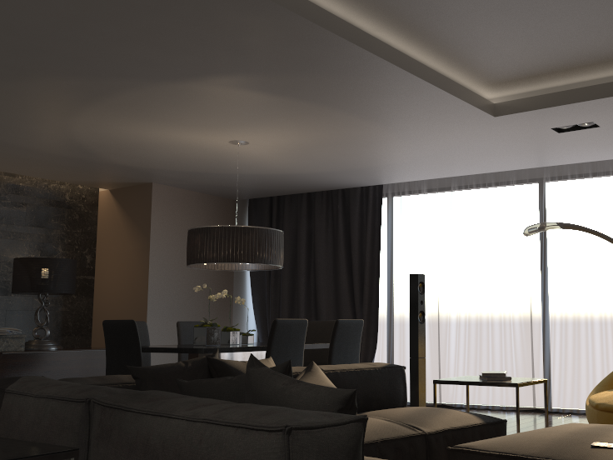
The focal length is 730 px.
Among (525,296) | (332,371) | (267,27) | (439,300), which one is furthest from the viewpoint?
(439,300)

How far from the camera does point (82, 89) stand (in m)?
5.24

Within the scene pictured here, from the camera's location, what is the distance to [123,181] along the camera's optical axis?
8.46m

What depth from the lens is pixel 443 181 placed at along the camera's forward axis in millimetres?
8326

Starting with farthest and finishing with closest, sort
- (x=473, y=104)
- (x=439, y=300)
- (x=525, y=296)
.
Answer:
(x=439, y=300), (x=525, y=296), (x=473, y=104)

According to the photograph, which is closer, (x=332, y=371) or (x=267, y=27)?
(x=267, y=27)

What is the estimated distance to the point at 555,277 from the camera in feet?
24.3

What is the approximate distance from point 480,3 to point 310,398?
8.83ft

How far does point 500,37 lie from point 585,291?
3.77m

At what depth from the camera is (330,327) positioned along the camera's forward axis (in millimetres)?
7090

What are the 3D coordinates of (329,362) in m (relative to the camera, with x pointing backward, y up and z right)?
(-5.85, -1.05, 0.18)

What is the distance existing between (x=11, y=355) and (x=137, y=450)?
573cm

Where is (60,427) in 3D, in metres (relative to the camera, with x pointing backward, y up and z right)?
(-2.68, -0.68, -0.83)

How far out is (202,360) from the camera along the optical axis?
3.71m

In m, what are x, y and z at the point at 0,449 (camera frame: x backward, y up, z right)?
(-2.28, -0.63, -0.87)

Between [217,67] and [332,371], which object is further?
[217,67]

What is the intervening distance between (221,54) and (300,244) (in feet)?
15.7

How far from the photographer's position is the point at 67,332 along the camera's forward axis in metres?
8.70

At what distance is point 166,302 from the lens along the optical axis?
8545mm

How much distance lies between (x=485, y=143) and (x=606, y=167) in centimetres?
176

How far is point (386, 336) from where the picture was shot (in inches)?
336

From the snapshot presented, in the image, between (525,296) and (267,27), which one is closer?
(267,27)

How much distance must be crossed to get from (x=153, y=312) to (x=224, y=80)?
4.09m
